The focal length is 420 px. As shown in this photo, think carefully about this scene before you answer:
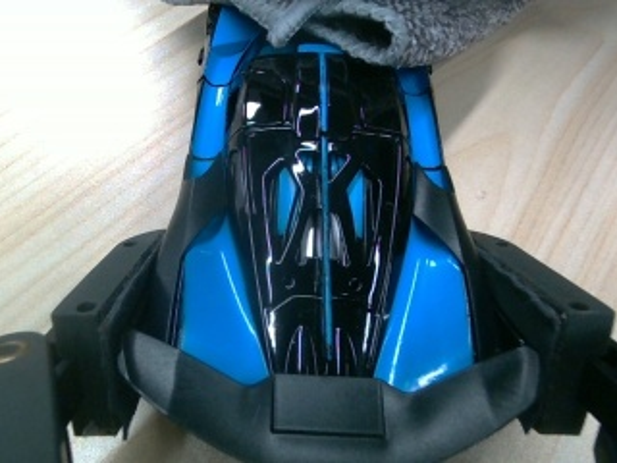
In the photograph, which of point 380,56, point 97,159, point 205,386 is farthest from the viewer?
point 97,159

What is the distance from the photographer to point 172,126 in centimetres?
13.4

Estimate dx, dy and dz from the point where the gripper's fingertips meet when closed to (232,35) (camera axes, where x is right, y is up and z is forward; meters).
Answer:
(-0.021, 0.064, 0.005)

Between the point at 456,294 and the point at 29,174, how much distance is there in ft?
0.40

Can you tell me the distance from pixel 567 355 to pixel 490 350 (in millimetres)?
11

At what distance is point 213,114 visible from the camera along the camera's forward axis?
9.7cm

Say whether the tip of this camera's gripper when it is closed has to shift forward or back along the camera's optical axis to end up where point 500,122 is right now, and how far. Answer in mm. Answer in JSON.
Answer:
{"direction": "forward", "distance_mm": 32}

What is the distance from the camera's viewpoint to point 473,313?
0.236 ft

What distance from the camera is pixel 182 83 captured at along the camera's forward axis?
14.4 centimetres

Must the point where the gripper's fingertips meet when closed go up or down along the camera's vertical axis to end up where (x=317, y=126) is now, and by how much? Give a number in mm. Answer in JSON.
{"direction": "up", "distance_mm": 28}

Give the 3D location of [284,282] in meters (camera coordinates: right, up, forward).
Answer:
(-0.004, -0.009, 0.071)

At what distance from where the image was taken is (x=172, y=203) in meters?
0.12

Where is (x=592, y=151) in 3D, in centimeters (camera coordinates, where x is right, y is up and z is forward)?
(9.1, 2.6, 14.3)

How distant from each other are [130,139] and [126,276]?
2.91 inches

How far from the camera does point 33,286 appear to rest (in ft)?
0.34

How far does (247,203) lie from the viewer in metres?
0.08

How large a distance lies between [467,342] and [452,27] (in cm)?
8.7

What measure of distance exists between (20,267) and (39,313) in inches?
0.61

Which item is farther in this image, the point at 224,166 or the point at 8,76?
the point at 8,76

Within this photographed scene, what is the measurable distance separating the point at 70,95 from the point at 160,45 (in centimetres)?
3.9

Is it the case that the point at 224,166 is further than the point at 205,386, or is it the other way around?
the point at 224,166

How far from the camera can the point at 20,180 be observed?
11.8cm

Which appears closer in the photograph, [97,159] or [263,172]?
[263,172]

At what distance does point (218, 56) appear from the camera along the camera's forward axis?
0.11 metres

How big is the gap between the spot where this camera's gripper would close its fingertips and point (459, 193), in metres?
0.05

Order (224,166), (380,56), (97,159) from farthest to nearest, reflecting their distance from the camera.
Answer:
1. (97,159)
2. (380,56)
3. (224,166)

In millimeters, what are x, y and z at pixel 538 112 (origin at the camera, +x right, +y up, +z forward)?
(78, 41, 150)
